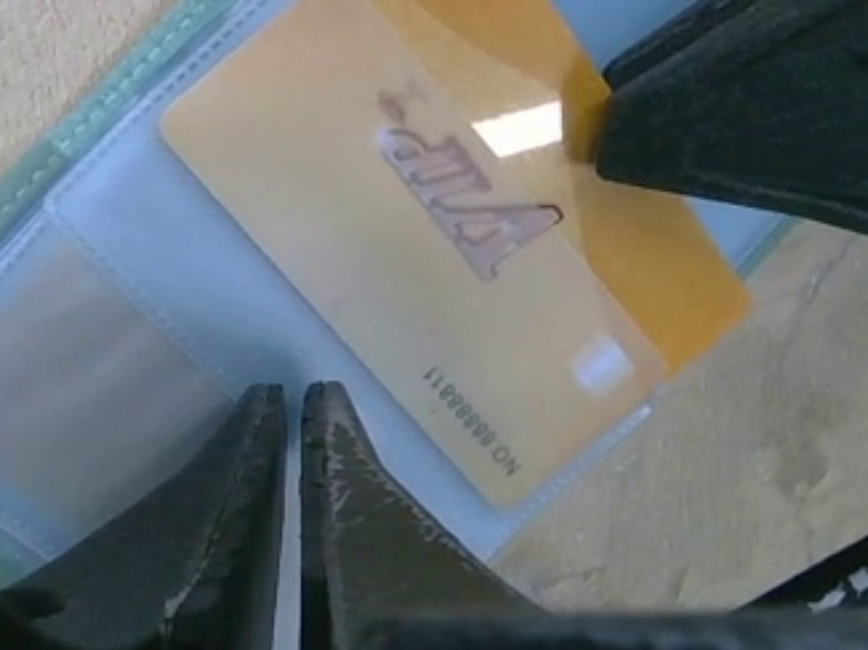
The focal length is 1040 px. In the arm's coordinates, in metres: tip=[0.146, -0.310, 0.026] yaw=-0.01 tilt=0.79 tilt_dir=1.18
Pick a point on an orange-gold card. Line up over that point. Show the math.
Orange-gold card: pixel (392, 137)
Going straight down, the gripper lands at: (262, 382)
Offset right in the image ≈ 0.015 m
Offset up in the image ≈ 0.038 m
Image right, in the arm's axes = (cos(yaw), sin(yaw)) = (cos(-0.01), sin(-0.01)) = (1.000, -0.010)
Image up, in the arm's axes = (-sin(yaw), cos(yaw)) = (0.010, 1.000)
Move = offset right * image right + offset up * image up = 0.015 * (1.000, -0.010) + 0.038 * (0.010, 1.000) = (0.015, 0.038) m
Goal = tip + move = (0.146, -0.310) + (0.015, 0.038) = (0.161, -0.272) m
Length of the move = sqrt(0.015^2 + 0.038^2) = 0.041 m
Lined up to begin with (within 0.02 m)? 0.041 >= 0.02, so no
